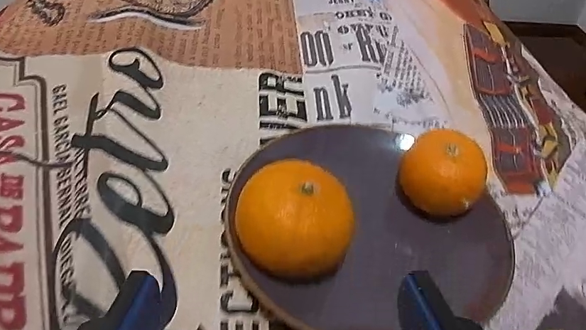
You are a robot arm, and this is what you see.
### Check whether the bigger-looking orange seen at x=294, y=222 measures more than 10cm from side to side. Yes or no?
No.

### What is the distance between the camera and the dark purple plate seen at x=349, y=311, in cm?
23.7cm.

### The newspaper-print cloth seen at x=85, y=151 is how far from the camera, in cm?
29.9cm.

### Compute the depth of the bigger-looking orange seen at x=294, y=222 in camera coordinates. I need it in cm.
22.5cm.

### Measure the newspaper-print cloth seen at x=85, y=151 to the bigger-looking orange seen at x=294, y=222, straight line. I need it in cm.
17.3cm.

